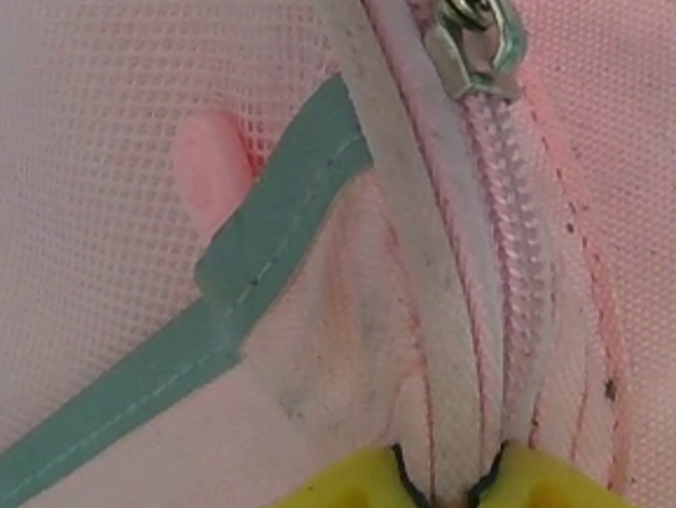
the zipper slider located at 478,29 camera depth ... 8.6 cm
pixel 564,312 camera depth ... 9.5 cm
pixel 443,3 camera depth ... 8.7 cm
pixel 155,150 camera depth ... 12.0 cm
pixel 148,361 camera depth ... 13.0 cm
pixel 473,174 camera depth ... 8.6 cm
